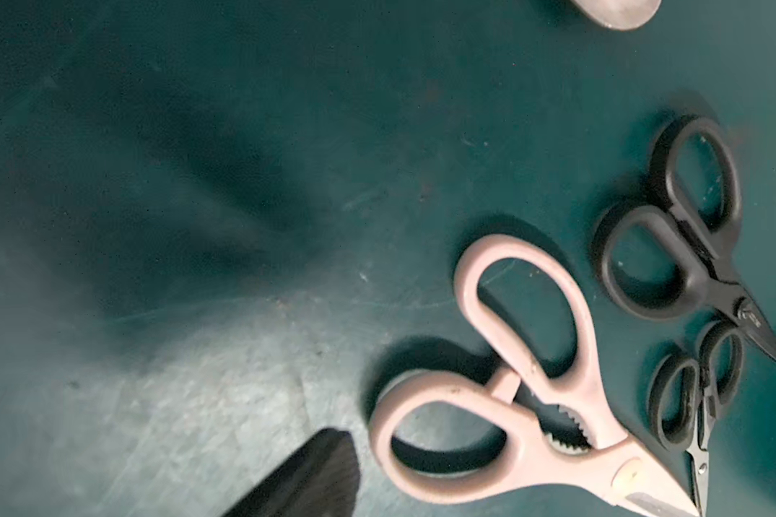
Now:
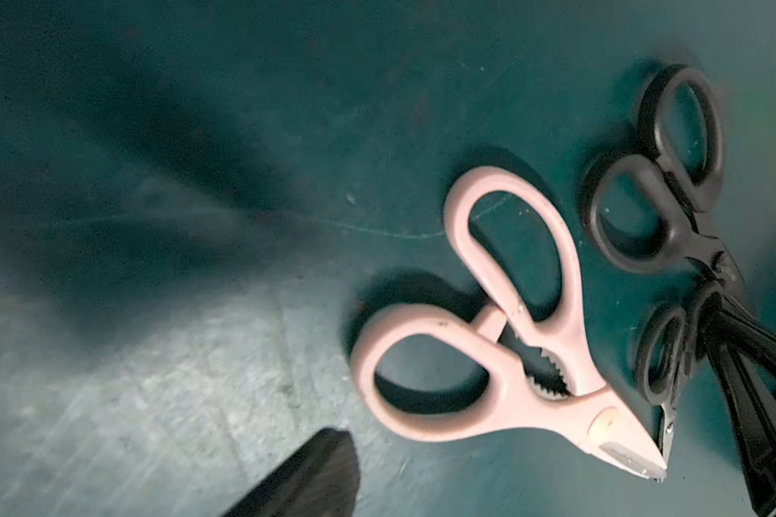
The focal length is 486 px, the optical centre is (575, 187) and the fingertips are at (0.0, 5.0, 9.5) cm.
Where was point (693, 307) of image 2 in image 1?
[709, 355]
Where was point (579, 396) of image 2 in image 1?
[600, 449]
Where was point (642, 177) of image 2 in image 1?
[655, 227]
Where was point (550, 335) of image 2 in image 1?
[566, 391]
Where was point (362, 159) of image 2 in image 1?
[373, 240]
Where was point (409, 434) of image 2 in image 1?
[428, 497]
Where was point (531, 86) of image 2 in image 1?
[536, 152]
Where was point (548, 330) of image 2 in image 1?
[565, 387]
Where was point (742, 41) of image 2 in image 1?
[756, 83]
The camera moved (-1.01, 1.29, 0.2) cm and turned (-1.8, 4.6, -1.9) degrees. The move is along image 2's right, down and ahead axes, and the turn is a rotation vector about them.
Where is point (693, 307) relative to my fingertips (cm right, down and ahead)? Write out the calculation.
Same point in image 1: (709, 355)
Lens distortion: small, but non-square pixels can throw off triangulation
Depth ≈ 22.2 cm
Right of the camera ≈ 5.4 cm
Down from the camera ≈ 5.1 cm
From the fingertips = (right, down, depth) - fingertips = (5.4, 5.1, 22.2) - (0.0, 5.0, 9.5) = (5.4, 0.1, 12.7) cm
Between the fingers? no
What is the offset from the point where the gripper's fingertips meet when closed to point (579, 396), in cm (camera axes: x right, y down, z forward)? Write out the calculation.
Same point in image 1: (600, 449)
Lens distortion: small, but non-square pixels can throw off triangulation
Depth ≈ 18.8 cm
Right of the camera ≈ 0.1 cm
Down from the camera ≈ 7.6 cm
From the fingertips = (right, down, depth) - fingertips = (0.1, 7.6, 18.8) - (0.0, 5.0, 9.5) = (0.1, 2.6, 9.3) cm
Between the fingers? no
